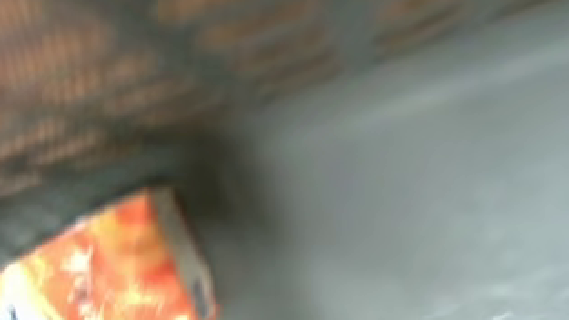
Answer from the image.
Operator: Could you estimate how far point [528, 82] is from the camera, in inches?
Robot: 7.8 in
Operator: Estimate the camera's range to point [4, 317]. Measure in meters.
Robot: 0.202 m
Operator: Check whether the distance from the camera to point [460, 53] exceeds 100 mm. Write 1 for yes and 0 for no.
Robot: 1
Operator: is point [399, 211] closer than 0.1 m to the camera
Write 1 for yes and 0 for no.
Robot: 0
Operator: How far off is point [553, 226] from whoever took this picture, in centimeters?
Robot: 20.4 cm
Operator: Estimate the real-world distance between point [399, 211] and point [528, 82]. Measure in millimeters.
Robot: 62 mm
